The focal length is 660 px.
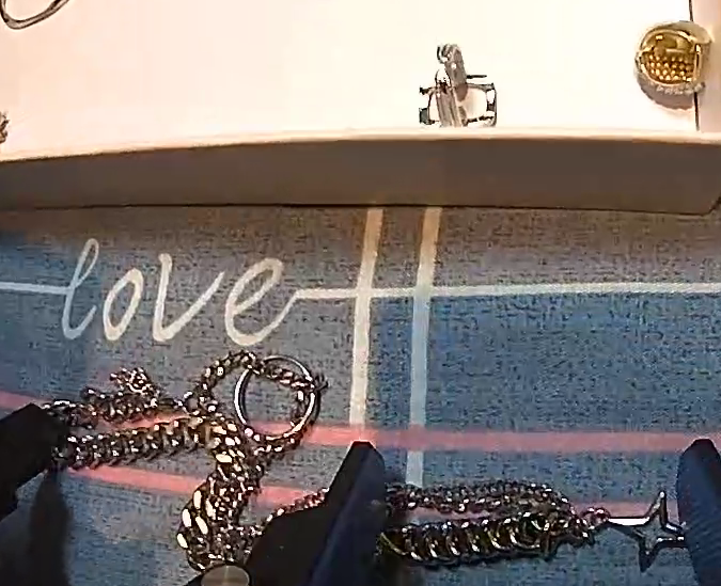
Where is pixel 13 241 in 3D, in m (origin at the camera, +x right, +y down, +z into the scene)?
(-0.102, -0.014, 0.171)

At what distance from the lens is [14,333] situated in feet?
0.538

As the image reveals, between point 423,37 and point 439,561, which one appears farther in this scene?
point 423,37

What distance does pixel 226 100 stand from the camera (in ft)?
0.509

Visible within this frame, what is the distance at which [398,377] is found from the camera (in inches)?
5.27

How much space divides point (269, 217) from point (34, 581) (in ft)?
0.377

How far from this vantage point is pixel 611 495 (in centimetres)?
11.3

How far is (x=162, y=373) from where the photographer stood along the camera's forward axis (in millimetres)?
149

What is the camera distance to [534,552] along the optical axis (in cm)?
11.6

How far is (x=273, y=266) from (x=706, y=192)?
0.302 feet

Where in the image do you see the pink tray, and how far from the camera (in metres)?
(317, 176), 0.126 metres

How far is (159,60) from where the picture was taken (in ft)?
0.544

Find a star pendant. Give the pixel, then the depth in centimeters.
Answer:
[654,529], 10.9 centimeters

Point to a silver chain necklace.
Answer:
(232, 449)

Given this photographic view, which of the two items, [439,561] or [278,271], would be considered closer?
[439,561]

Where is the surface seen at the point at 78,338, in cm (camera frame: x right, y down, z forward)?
(-7.3, 1.1, 15.7)

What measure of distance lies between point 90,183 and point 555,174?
0.339ft

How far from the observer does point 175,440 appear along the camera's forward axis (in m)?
0.145

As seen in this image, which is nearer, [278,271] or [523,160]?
[523,160]

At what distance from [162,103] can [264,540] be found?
115 mm
